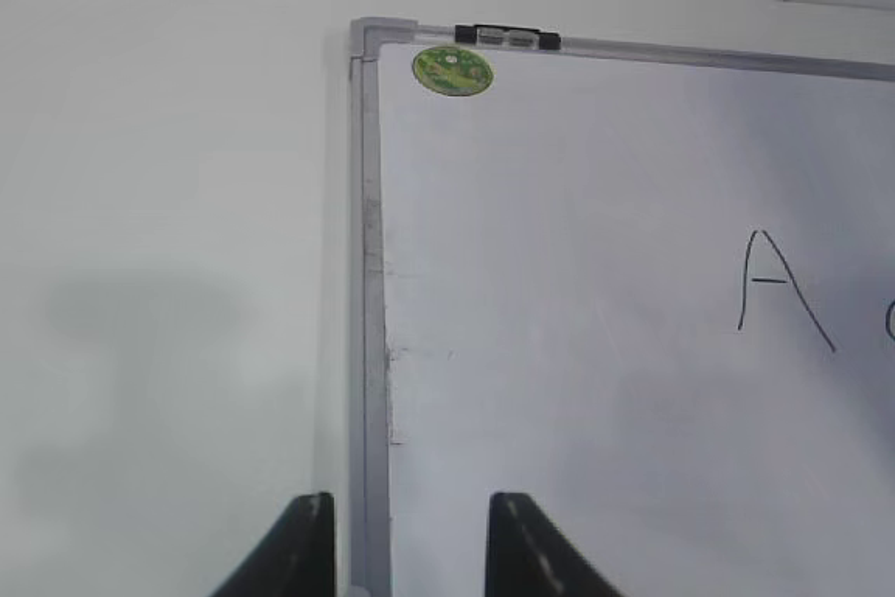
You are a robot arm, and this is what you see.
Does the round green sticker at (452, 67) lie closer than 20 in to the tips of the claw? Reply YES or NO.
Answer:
YES
